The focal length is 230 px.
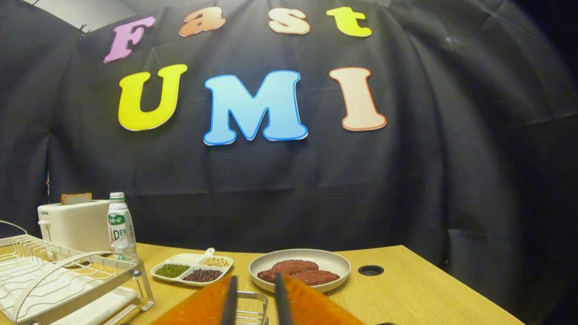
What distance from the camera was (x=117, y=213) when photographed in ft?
1.247

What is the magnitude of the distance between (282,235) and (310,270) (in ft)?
0.974

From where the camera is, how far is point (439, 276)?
12.23 inches

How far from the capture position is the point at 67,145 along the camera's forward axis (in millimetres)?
656

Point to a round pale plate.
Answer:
(327, 257)

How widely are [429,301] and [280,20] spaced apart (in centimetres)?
109.4

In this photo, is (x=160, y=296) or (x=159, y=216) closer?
(x=160, y=296)

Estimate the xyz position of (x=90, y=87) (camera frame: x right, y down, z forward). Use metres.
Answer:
(-0.857, -0.426, 0.703)

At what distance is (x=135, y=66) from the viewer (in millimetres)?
737

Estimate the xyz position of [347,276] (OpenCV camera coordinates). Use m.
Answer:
(0.108, 0.220, 0.348)

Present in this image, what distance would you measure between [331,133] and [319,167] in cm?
13.6

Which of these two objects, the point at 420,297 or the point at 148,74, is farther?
the point at 148,74

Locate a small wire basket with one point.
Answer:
(250, 312)

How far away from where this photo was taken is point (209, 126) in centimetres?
72.0

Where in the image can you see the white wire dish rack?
[47, 275]

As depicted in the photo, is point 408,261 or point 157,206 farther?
point 157,206

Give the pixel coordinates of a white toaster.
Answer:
(72, 224)

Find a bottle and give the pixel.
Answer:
[121, 225]

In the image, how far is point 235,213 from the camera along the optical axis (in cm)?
69.0

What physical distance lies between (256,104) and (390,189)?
1.760 feet

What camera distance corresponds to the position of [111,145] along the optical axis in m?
0.684

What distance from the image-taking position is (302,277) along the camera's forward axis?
35.8 cm

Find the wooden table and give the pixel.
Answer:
(423,318)
